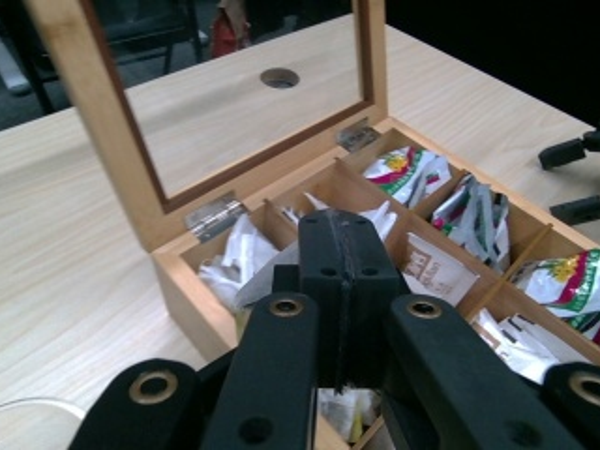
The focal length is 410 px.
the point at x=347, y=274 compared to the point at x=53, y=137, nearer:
point at x=347, y=274
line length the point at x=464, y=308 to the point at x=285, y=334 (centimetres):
23
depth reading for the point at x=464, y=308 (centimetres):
27
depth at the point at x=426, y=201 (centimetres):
29
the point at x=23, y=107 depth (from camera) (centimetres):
149
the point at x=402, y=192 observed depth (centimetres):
31
